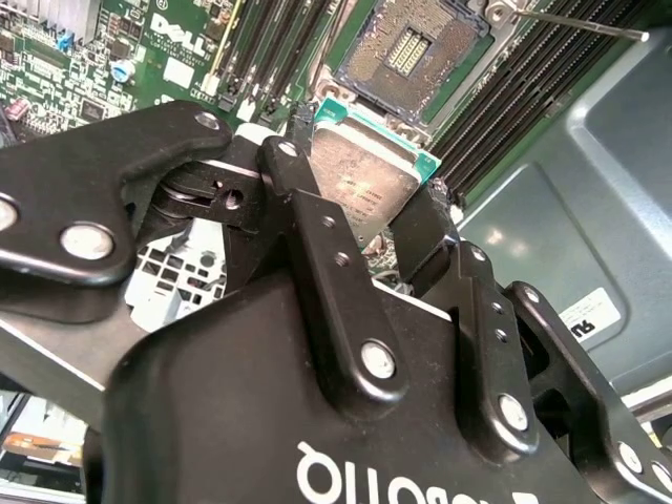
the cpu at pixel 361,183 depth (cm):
16
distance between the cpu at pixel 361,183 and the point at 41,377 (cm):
12
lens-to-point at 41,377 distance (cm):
6
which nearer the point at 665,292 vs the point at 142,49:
point at 665,292
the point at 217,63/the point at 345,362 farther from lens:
point at 217,63
